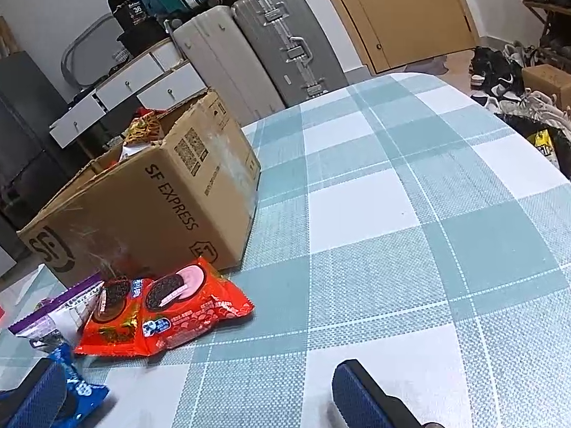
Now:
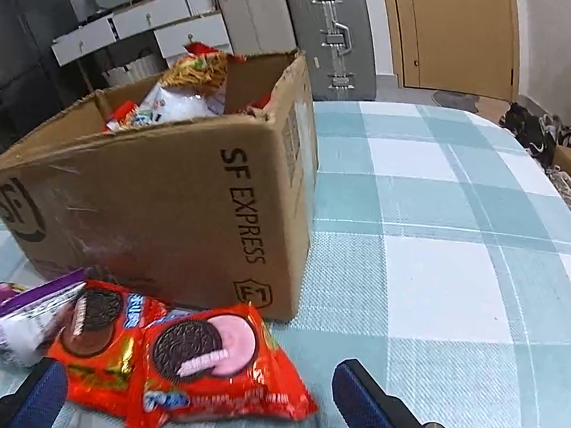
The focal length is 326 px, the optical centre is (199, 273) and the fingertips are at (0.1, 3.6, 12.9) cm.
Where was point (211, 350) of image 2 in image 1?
[177, 287]
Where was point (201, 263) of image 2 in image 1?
[166, 242]
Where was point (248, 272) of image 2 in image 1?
[193, 236]
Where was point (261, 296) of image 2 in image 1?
[209, 252]
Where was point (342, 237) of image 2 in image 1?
[277, 206]
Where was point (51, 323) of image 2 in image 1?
[85, 311]
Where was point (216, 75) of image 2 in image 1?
[153, 127]
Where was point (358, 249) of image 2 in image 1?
[288, 209]
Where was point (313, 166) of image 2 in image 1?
[247, 166]
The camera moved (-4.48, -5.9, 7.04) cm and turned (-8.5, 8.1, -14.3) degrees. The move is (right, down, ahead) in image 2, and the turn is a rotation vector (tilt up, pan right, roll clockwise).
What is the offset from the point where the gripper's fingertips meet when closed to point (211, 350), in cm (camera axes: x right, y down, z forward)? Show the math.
Match in image 1: (177, 287)
Lens distortion: small
With the camera's turn undone = (177, 287) rotated by (8.5, -8.1, 14.3) degrees = (133, 227)
Parallax in y = 227 - 350 = -123 px
Pixels from centre = 227 - 273 = -46 px
Depth = (focal length * move down - pixels from centre * move ahead) / parallax = (326 * (-5.9) - (-46) * 7.04) / (-123) = (-1923.4 - (-323.84)) / (-123) = -1599.56 / (-123) = 13.0 cm
Right of the camera = (x - centre x) * depth / focal length = (211 - 199) * 13.0 / 326 = 0.5 cm
Down from the camera = (y - centre y) * depth / focal length = (350 - 273) * 13.0 / 326 = 3.1 cm
From the fingertips = (right, down, depth) - fingertips = (0.5, 3.1, 13.0) - (0.1, 3.6, 12.9) = (0.4, -0.5, 0.1) cm
Is that point where the fingertips would close? yes
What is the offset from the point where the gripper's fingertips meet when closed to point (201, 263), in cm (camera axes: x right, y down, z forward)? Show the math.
Match in image 1: (166, 242)
Lens distortion: small
With the camera's turn undone = (166, 242) rotated by (8.5, -8.1, 14.3) degrees = (133, 178)
Parallax in y = 178 - 263 = -85 px
Pixels from centre = 178 - 273 = -95 px
Depth = (focal length * move down - pixels from centre * move ahead) / parallax = (326 * (-5.9) - (-95) * 7.04) / (-85) = (-1923.4 - (-668.8)) / (-85) = -1254.6 / (-85) = 14.8 cm
Right of the camera = (x - centre x) * depth / focal length = (201 - 199) * 14.8 / 326 = 0.1 cm
Down from the camera = (y - centre y) * depth / focal length = (263 - 273) * 14.8 / 326 = -0.5 cm
From the fingertips = (right, down, depth) - fingertips = (0.1, -0.5, 14.8) - (0.1, 3.6, 12.9) = (0.0, -4.1, 1.9) cm
Is that point where the fingertips would close? no
